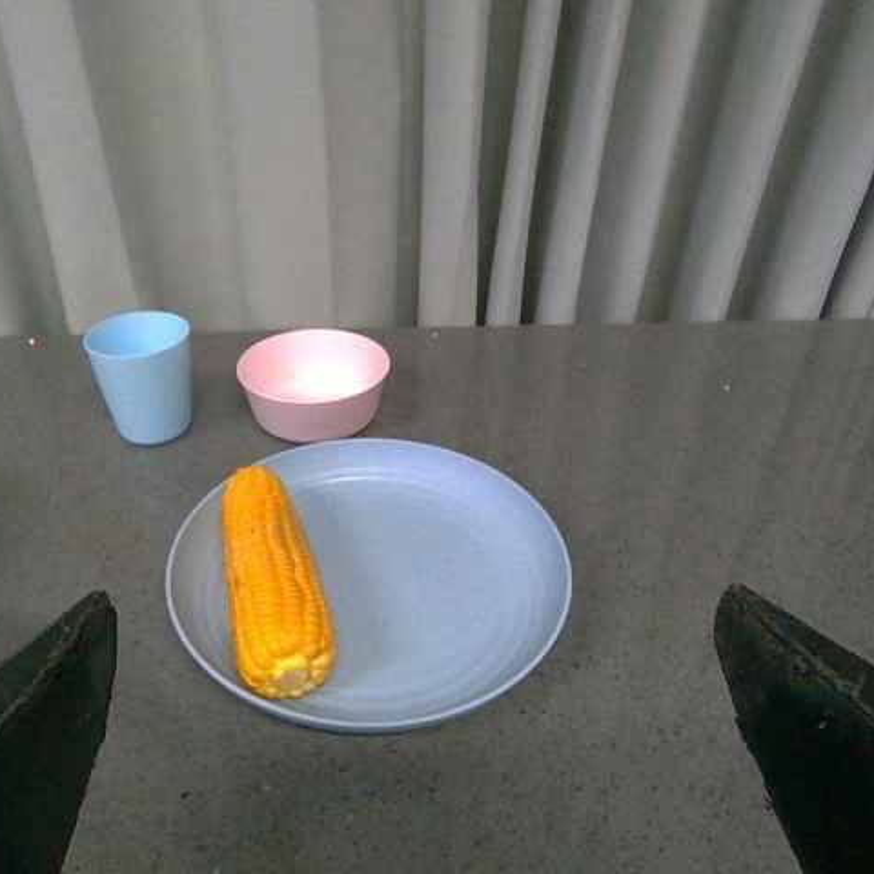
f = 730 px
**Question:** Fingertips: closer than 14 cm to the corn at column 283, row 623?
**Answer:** no

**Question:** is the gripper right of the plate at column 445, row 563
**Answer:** no

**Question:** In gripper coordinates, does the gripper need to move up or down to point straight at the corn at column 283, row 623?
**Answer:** down

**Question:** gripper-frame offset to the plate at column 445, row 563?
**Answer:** right by 4.5 cm, down by 20.3 cm, forward by 25.8 cm

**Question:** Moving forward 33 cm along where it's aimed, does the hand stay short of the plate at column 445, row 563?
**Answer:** no

